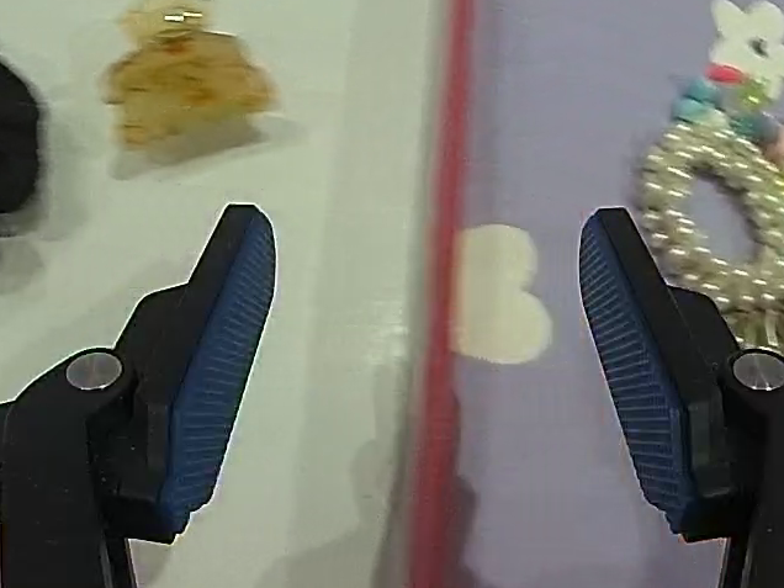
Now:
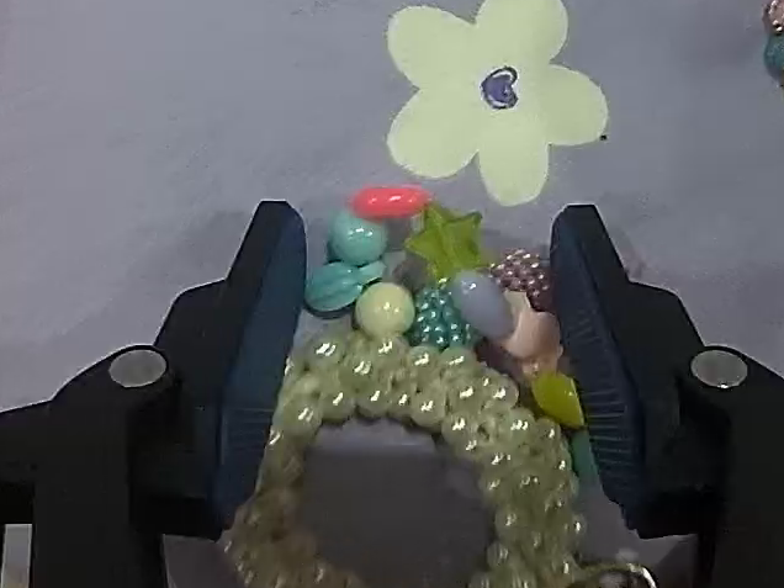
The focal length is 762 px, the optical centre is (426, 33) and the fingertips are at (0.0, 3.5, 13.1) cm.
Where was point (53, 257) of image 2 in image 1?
[561, 71]
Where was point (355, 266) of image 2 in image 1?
[699, 102]
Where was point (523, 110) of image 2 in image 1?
[769, 59]
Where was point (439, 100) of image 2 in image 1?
[733, 44]
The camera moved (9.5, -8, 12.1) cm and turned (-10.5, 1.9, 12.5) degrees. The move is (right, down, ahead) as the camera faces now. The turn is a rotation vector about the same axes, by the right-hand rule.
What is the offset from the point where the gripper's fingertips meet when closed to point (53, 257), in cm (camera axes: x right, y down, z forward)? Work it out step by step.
Match in image 1: (561, 71)
Lens distortion: too large to triangulate
Depth by eye ≈ 11.6 cm
Right of the camera ≈ -6.4 cm
Down from the camera ≈ 3.8 cm
Offset = (right, down, depth) − fingertips = (-6.4, 3.8, 11.6) − (0.0, 3.5, 13.1) = (-6.4, 0.3, -1.5) cm
Is that point where the fingertips would close? no
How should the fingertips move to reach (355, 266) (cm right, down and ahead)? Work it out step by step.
Match in image 1: (699, 102)
Lens distortion: small
Corrected for the turn = (699, 102) rotated by (10.5, -1.9, -12.5) degrees = (666, -95)
Disparity in y = -95 − 266 = -361 px
Pixels from centre = -95 − 33 = -128 px
Depth = (focal length × move down − pixels from centre × move ahead) ÷ disparity = (762 × (-8) − (-128) × 12.1) ÷ (-361) = (-6096 − (-1548.8)) ÷ (-361) = -4547.2 ÷ (-361) = 12.6 cm
Right of the camera = (x − centre x) × depth ÷ focal length = (355 − 426) × 12.6 ÷ 762 = -1.2 cm
Down from the camera = (y − centre y) × depth ÷ focal length = (266 − 33) × 12.6 ÷ 762 = 3.9 cm
Offset = (right, down, depth) − fingertips = (-1.2, 3.9, 12.6) − (0.0, 3.5, 13.1) = (-1.2, 0.4, -0.5) cm
Is that point where the fingertips would close? yes
